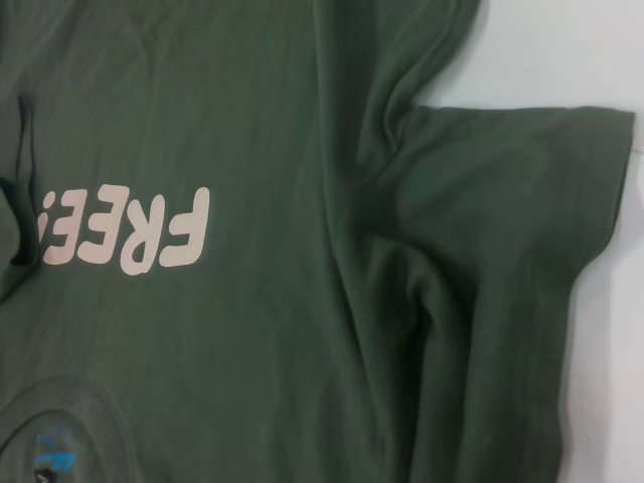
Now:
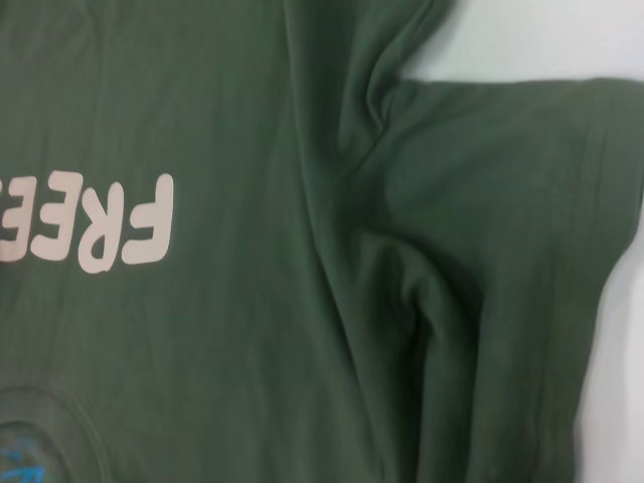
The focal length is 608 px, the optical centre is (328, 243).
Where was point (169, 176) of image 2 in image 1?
[206, 189]
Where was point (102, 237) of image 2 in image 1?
[142, 243]
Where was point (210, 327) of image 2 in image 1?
[235, 322]
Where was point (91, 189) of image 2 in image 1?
[136, 201]
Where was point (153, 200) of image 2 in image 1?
[191, 210]
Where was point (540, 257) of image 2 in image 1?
[529, 258]
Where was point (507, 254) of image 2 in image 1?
[501, 255]
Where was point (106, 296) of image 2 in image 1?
[142, 295]
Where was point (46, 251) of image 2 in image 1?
[92, 255]
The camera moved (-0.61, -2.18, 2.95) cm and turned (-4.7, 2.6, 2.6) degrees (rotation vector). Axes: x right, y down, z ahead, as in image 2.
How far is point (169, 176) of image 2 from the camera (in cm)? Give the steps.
Match in image 1: (206, 189)
Lens distortion: small
With the camera's turn undone = (206, 189) rotated by (4.7, -2.6, -2.6) degrees = (172, 144)
Parallax in y = 144 - 176 = -32 px
Pixels from centre = 144 - 243 = -99 px
Depth = (focal length × move down - pixels from centre × move ahead) / parallax = (608 × (-2.18) - (-99) × 2.95) / (-32) = (-1325.44 - (-292.05)) / (-32) = -1033.39 / (-32) = 32.3 cm
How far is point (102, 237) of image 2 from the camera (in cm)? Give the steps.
Match in image 1: (142, 243)
Lens distortion: small
With the camera's turn undone = (142, 243) rotated by (4.7, -2.6, -2.6) degrees = (110, 202)
Parallax in y = 202 - 237 = -35 px
Pixels from centre = 202 - 243 = -41 px
Depth = (focal length × move down - pixels from centre × move ahead) / parallax = (608 × (-2.18) - (-41) × 2.95) / (-35) = (-1325.44 - (-120.95)) / (-35) = -1204.49 / (-35) = 34.4 cm
